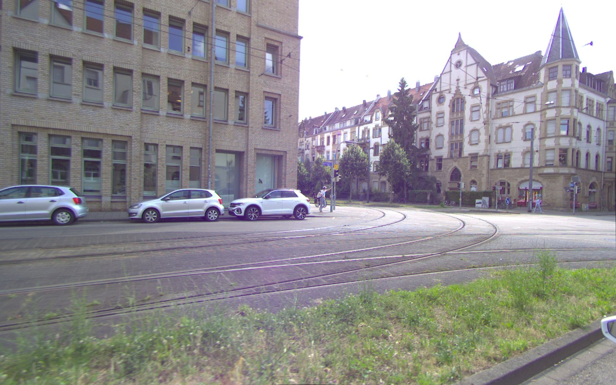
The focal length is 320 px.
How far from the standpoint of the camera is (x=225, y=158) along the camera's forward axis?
20.0m

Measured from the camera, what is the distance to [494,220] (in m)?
17.7

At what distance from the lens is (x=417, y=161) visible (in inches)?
2229

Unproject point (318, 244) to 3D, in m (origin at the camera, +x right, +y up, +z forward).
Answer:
(0.21, -1.27, 8.42)

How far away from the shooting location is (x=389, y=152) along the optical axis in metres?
42.0

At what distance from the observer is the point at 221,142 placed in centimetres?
1872

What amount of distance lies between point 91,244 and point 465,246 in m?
9.57

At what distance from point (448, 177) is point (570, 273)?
49009 millimetres

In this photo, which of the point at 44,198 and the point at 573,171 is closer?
the point at 44,198

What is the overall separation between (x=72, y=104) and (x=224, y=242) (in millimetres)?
12518

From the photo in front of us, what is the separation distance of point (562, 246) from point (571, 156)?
40.8 meters

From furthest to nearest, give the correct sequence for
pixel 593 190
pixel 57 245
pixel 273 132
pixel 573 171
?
pixel 593 190, pixel 573 171, pixel 273 132, pixel 57 245

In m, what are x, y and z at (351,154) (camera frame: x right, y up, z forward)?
(6.17, 5.87, 47.59)

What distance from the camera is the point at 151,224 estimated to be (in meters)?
11.6

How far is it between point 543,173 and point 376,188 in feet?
79.3

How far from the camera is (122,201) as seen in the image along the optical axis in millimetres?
16354

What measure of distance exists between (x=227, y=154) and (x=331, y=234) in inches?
467

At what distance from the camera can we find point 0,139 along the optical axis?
13.7m

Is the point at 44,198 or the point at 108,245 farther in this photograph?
the point at 44,198

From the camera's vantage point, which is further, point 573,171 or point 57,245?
point 573,171

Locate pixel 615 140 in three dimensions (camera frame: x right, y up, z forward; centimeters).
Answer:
(4738, 811, 4905)

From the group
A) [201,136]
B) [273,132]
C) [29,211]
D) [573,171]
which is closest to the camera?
[29,211]

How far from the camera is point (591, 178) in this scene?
4456 cm
